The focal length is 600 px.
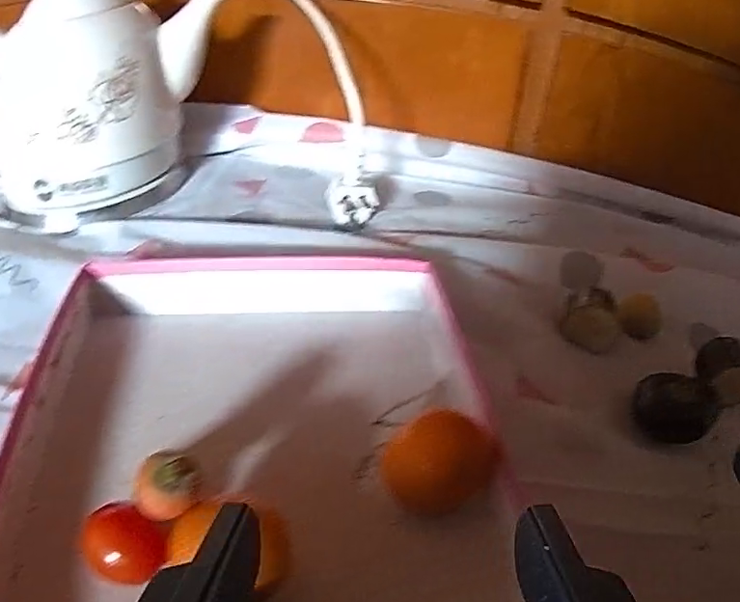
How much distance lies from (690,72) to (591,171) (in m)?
0.13

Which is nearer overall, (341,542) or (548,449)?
(341,542)

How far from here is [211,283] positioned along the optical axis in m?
0.30

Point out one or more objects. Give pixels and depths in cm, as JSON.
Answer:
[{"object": "red tomato", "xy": [123, 545], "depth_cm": 16.4}, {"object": "pink-rimmed white tray", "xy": [217, 270], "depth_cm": 29.9}, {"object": "white kettle", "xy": [77, 92], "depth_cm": 33.7}, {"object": "orange", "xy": [439, 463], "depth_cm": 20.0}, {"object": "persimmon", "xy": [166, 482], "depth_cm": 16.6}]

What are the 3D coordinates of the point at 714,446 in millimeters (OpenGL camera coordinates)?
(186, -75, -273)

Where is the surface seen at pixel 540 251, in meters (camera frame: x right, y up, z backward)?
(0.111, 0.034, -0.376)

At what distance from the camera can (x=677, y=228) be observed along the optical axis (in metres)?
0.48

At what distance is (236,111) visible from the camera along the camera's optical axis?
48.9 centimetres

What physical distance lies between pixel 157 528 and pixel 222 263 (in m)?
0.16

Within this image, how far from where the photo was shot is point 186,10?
373mm

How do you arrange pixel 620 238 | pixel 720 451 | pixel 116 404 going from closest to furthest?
pixel 116 404, pixel 720 451, pixel 620 238

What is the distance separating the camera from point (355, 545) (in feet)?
0.66

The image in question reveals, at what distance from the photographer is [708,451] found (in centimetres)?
26.8

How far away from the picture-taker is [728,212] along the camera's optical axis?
1.616 feet

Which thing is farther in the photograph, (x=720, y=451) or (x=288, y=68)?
(x=288, y=68)

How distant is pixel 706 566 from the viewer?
20.7 cm

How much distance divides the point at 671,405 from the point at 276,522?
200 mm

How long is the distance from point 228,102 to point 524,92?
26.1 cm
